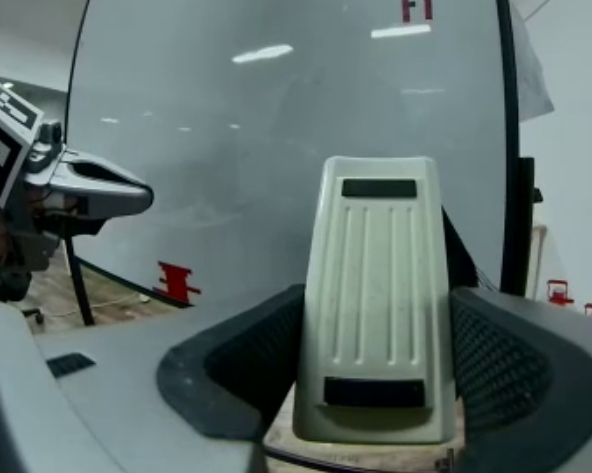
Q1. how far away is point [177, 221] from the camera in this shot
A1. About 22.5 inches from the camera.

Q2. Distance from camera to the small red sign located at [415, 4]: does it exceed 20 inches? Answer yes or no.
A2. No.

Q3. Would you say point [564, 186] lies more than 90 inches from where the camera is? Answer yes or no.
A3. No.

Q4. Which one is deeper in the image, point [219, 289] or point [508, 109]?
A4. Farther: point [219, 289]

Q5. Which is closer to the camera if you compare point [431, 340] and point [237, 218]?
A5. It looks like point [431, 340] is nearer.

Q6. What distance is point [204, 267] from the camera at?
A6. About 22.4 inches.

